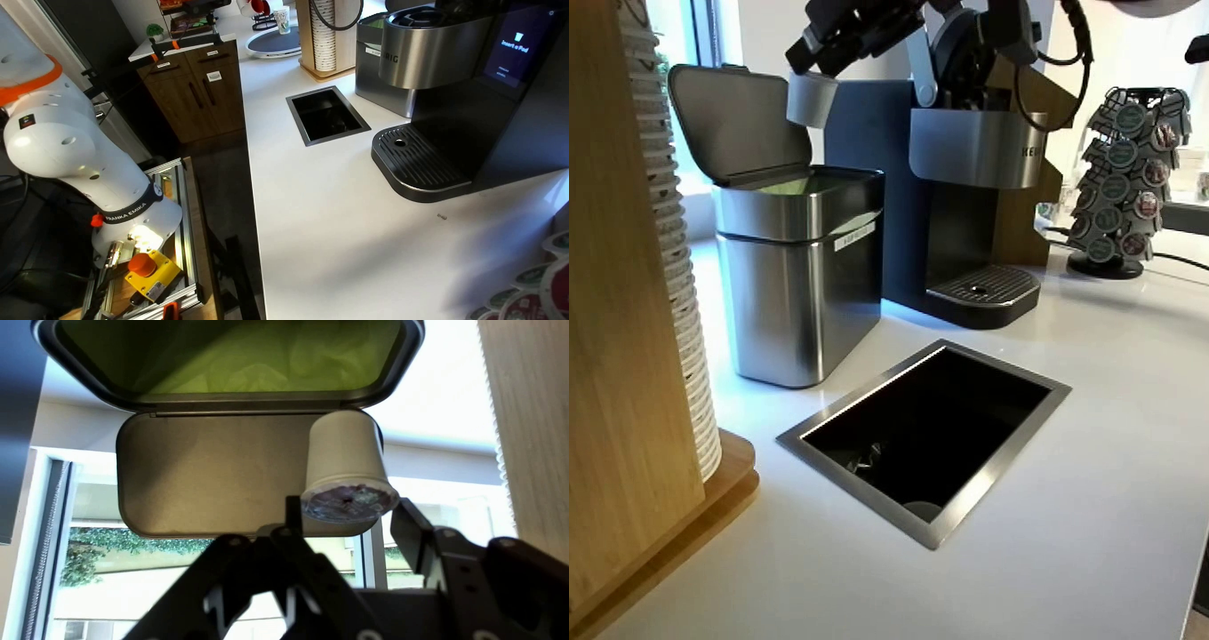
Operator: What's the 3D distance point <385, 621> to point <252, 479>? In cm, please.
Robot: 20.7 cm
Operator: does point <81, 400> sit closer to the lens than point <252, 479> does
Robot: no
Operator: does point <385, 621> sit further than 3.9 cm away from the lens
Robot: yes
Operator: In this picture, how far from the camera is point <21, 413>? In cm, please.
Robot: 30.6 cm
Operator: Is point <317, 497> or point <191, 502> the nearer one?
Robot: point <317, 497>
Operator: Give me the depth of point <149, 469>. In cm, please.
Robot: 28.2 cm
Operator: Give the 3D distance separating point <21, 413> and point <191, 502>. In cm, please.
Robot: 18.8 cm
